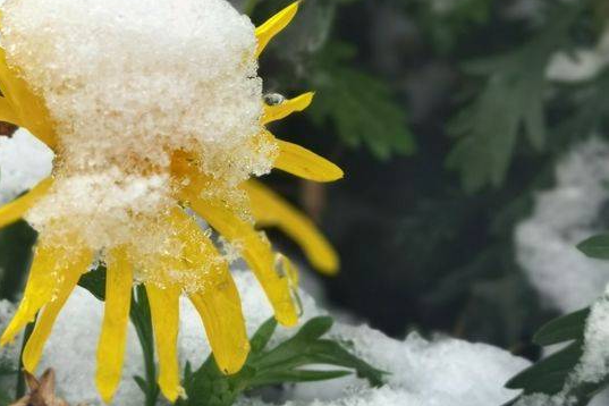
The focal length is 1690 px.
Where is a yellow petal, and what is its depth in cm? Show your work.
Location: (214, 296)
Endpoints: (183, 211), (238, 371)
Size in pixels = sqrt((238 - 183)^2 + (371 - 211)^2) = 169 px
Real size: about 1.8 cm
Distance from the camera = focal length * real size / size in pixels = 1690 * 1.8 / 169 = 18.0 cm
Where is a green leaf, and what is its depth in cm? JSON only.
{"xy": [262, 373], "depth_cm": 19.6}
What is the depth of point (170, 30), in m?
0.179
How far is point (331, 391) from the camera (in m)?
0.209
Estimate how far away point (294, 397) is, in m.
0.211
